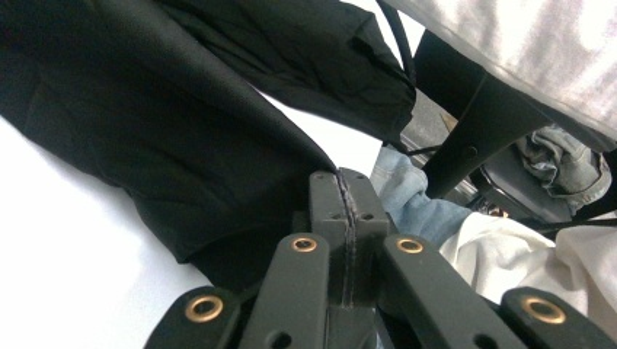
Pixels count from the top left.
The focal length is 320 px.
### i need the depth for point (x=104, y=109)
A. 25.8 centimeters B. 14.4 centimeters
B.

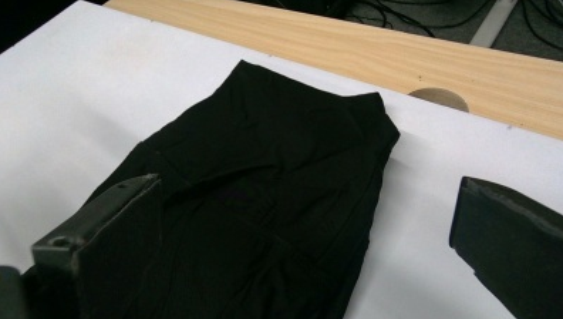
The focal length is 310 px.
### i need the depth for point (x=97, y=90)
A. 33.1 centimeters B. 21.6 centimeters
A.

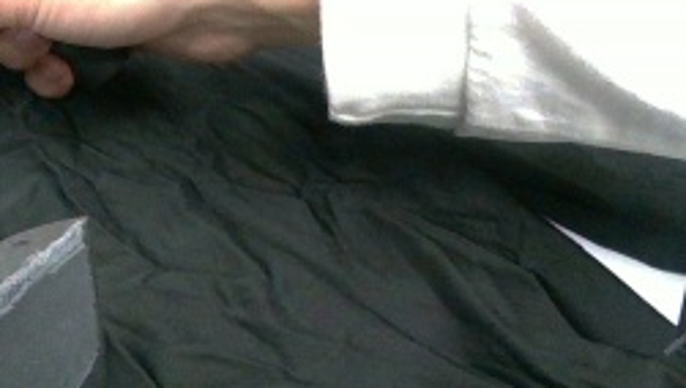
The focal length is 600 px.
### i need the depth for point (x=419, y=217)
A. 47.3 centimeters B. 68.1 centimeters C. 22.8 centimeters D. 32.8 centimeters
C.

